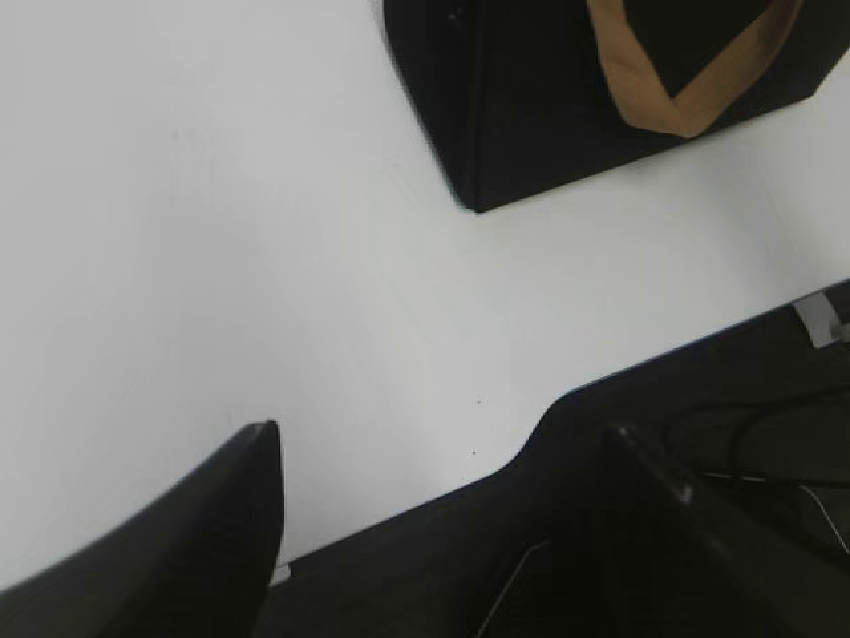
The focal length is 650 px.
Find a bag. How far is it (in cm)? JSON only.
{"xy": [531, 108], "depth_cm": 34.4}
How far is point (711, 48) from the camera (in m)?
0.341
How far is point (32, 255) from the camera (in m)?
0.408
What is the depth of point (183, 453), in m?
0.363
